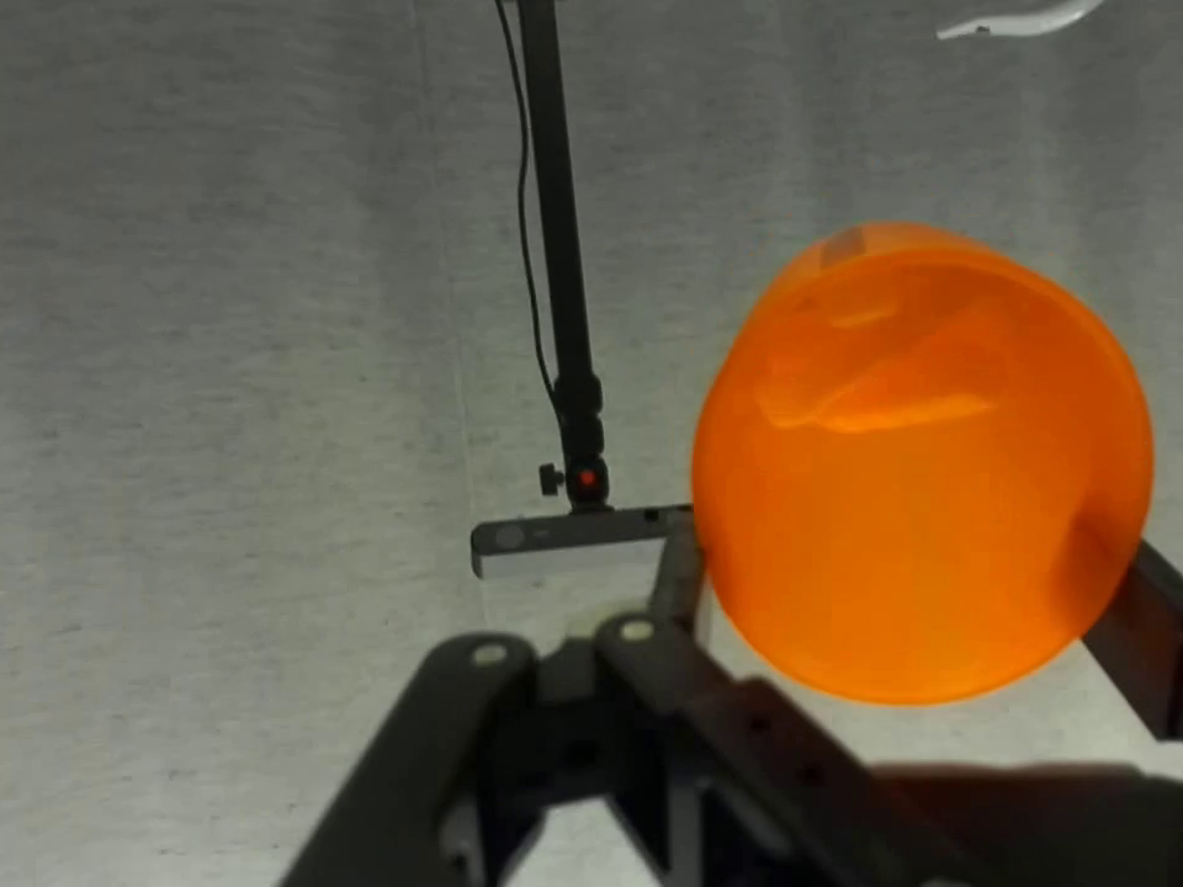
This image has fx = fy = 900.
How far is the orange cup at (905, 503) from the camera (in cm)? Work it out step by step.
Real size ≈ 8.3 cm
Endpoints: (812, 687), (1026, 268)
Apparent size = √((1026 − 812)² + (687 − 268)²) = 470 px
Depth = focal length × real size ÷ apparent size = 900 × 8.3 ÷ 470 = 15.9 cm
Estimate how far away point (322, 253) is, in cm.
98.6
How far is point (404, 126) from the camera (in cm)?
99.2
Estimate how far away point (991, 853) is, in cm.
8.5
